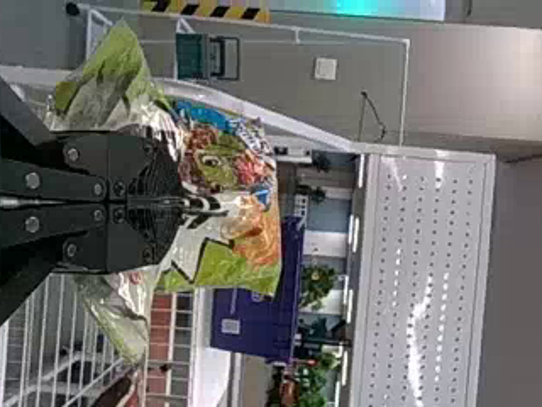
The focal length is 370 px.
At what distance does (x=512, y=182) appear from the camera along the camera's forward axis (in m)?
2.660

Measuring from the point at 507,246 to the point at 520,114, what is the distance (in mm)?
1140

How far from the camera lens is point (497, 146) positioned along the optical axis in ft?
7.293

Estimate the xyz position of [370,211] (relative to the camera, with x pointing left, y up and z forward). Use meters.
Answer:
(-0.152, -0.012, 0.550)

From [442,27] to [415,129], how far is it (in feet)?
2.071

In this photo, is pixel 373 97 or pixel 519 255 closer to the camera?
pixel 373 97

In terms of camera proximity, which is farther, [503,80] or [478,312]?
[503,80]

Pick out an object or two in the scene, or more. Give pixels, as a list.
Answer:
- green snack bag (244, 246)

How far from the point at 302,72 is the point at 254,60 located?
0.299 metres

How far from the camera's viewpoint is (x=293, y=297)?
1.390 meters

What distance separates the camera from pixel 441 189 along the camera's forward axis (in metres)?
0.542

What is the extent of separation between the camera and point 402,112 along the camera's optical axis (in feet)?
6.844

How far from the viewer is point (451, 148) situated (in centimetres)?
232.8

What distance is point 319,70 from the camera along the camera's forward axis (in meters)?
2.184

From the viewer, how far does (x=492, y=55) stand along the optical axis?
2.039 metres

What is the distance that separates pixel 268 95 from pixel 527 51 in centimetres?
156.2

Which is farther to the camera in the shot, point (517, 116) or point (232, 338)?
point (517, 116)

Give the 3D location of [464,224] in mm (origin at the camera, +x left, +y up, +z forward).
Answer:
(-300, -33, 541)
